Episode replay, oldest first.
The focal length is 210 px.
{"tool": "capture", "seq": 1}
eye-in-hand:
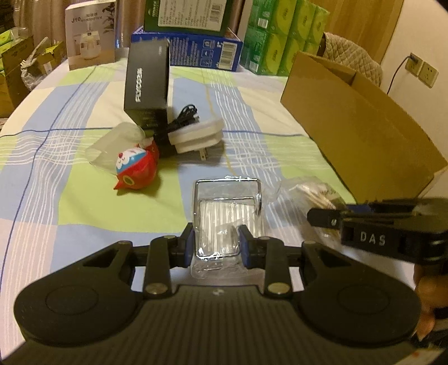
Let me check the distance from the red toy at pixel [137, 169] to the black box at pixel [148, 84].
3.3 inches
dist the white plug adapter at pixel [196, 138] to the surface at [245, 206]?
4.4 inches
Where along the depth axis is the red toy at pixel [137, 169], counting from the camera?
7.9 inches
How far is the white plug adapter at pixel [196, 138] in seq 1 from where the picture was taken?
9.6 inches
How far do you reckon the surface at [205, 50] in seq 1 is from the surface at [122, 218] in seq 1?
17.5 inches
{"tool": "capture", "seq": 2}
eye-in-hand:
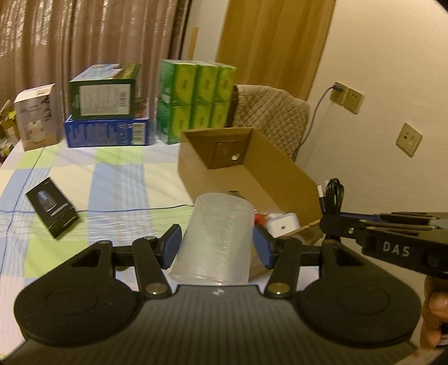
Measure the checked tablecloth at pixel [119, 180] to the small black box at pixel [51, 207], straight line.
7.8 inches
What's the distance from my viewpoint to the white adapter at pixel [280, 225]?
16.0 inches
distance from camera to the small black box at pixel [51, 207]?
12.8 inches
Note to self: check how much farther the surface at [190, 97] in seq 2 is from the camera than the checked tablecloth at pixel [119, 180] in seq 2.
4.8 inches
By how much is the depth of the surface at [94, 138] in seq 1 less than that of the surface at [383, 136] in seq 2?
12.4 inches
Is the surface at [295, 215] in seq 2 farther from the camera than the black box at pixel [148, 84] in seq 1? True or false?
True
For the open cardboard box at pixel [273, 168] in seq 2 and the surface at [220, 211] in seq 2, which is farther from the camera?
The open cardboard box at pixel [273, 168] in seq 2
